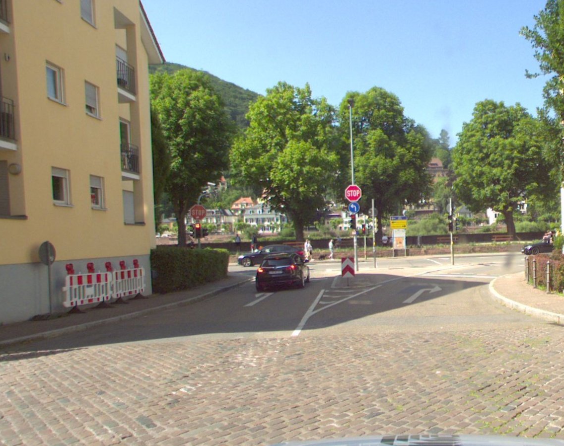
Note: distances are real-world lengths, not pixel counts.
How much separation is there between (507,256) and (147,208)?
86.9 ft

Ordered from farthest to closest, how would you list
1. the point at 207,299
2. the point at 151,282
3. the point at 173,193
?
1. the point at 173,193
2. the point at 151,282
3. the point at 207,299

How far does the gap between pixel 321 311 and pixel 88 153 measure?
8772mm

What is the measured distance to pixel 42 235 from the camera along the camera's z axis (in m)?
14.4

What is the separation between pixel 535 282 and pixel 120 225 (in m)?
13.6

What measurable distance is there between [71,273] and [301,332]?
7931 mm

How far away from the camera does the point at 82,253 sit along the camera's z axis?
52.4 feet

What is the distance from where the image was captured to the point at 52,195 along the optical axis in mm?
14998

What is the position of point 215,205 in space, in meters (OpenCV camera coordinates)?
(-3.52, -0.99, 30.76)

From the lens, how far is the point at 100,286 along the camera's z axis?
52.8 ft

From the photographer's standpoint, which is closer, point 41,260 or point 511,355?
point 511,355

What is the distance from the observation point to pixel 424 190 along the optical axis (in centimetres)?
4711

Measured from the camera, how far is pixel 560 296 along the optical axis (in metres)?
10.7

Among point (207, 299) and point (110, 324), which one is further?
point (207, 299)

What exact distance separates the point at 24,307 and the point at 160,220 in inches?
676

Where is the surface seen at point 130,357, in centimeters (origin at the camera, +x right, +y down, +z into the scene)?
(-218, 206, 822)

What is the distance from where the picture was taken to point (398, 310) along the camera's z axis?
448 inches

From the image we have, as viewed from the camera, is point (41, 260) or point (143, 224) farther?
point (143, 224)

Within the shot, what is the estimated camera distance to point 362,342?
7867 mm

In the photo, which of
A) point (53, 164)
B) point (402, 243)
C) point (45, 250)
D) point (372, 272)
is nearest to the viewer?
point (45, 250)

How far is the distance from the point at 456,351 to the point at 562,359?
151cm

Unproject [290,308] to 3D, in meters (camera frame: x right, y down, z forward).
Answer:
(0.32, 2.26, 13.13)

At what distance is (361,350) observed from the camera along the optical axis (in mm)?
7113
